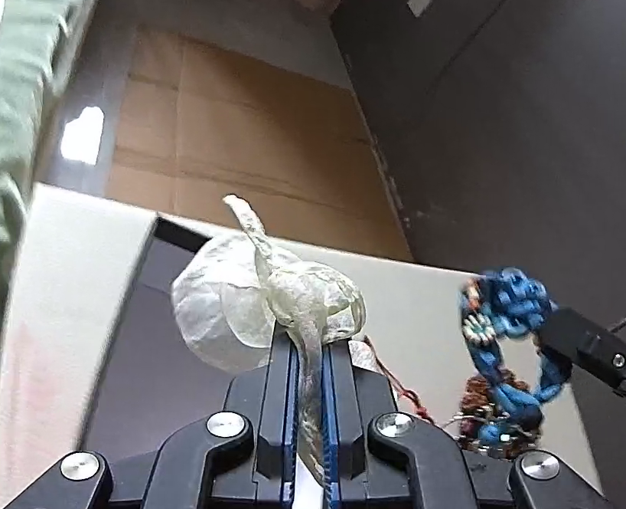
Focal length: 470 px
Of the two, the spot at [44, 388] and the spot at [229, 479], the farther is the spot at [44, 388].
The extra depth of the spot at [42, 401] over the spot at [386, 413] is 3.7 inches.
Of the two, the spot at [544, 168] and the spot at [102, 386], the farther is the spot at [544, 168].
The spot at [132, 287] has a depth from the camera of 7.4 inches.
The vector from the spot at [102, 386] to the spot at [132, 287] has a length of 1.7 inches.
